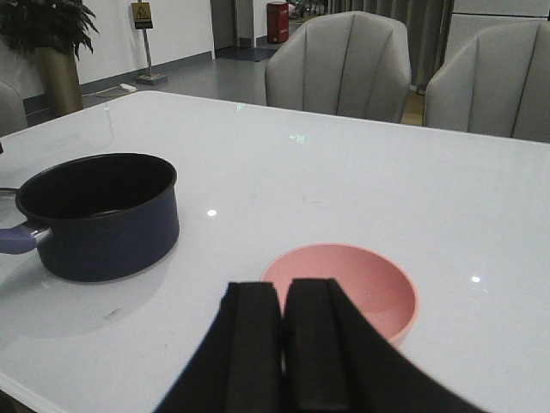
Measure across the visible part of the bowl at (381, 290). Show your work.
Physical span ≈ 13.3 cm
Edge pixels: (270, 263), (417, 308)
Span in pixels = √((417 - 270)² + (308 - 263)²) = 154 px
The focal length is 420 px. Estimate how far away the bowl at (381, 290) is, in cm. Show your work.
Depth = focal length × physical span / span in pixels = 420 × 13.3 / 154 = 36.3 cm
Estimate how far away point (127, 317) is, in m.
0.42
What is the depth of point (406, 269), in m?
0.48
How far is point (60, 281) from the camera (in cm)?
46.7
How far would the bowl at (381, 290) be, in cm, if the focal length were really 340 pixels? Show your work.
Depth = focal length × physical span / span in pixels = 340 × 13.3 / 154 = 29.4 cm
